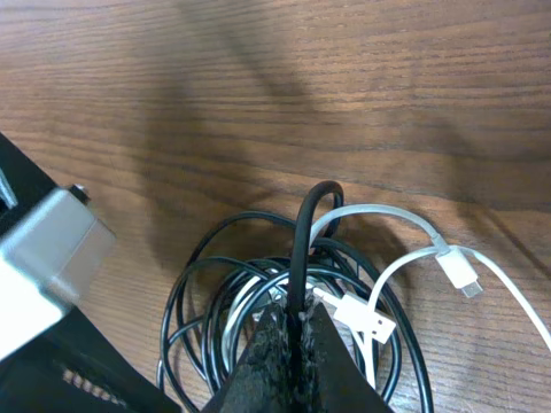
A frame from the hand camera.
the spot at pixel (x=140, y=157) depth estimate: 0.30 m
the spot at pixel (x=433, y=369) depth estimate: 0.19 m
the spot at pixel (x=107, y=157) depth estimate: 0.32 m
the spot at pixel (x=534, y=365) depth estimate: 0.17 m
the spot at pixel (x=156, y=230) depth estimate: 0.28 m
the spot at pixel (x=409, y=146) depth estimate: 0.22 m
